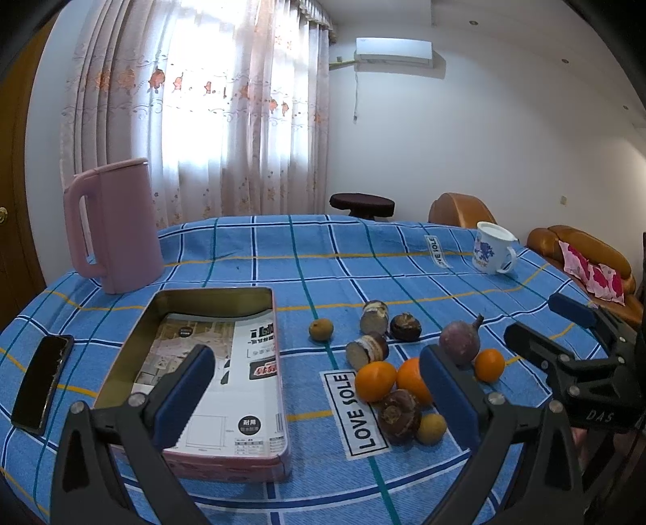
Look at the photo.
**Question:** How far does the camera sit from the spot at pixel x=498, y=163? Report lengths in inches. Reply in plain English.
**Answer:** Looks like 72.7 inches.

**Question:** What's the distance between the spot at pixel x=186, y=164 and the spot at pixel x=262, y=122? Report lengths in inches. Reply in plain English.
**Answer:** Just about 26.0 inches.

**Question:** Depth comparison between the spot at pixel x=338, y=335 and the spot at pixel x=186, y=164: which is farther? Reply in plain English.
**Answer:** The spot at pixel x=186, y=164, it's more distant.

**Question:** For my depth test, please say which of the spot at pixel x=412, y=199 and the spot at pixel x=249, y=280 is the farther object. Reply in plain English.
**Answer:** I'd go with the spot at pixel x=412, y=199.

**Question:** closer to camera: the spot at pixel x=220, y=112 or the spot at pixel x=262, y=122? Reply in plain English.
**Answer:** Should be the spot at pixel x=220, y=112.

